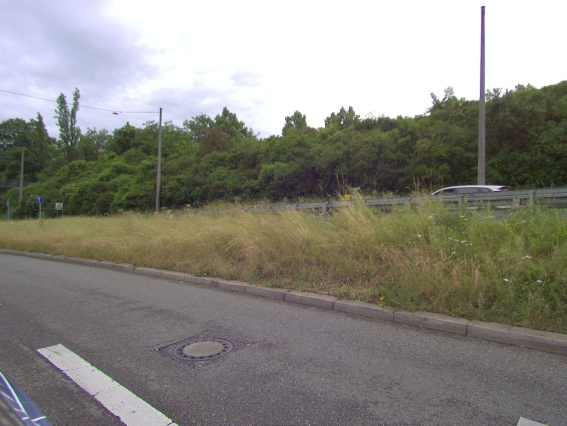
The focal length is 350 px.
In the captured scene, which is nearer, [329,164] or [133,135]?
[329,164]

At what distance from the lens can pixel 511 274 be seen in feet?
15.8

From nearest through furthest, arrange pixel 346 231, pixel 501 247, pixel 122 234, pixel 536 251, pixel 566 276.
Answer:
pixel 566 276
pixel 536 251
pixel 501 247
pixel 346 231
pixel 122 234

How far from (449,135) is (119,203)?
36.2 m

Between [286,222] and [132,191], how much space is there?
37820 mm

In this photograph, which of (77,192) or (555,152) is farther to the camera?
(77,192)

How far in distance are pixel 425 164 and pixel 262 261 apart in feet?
59.7

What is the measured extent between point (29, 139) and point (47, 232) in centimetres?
7866

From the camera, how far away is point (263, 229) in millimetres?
8539

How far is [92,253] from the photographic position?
11957 millimetres

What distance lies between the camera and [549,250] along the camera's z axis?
211 inches

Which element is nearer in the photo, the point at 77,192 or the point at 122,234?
the point at 122,234

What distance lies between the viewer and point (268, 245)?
8.06 metres

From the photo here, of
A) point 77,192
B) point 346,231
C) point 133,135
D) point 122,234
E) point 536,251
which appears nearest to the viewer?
point 536,251

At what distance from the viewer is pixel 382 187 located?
25148 millimetres

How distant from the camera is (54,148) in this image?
7980 cm

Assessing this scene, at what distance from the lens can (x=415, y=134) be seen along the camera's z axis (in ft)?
80.5

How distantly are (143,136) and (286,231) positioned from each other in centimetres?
6533

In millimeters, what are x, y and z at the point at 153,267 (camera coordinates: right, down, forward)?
(-3451, 1394, 9450)

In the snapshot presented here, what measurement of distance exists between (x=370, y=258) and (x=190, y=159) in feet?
135

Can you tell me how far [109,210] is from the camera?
42828 millimetres

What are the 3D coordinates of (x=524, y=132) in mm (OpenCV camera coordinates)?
(13888, -4523, 20089)

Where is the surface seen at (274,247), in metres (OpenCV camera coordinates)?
(-0.21, 0.77, 8.08)
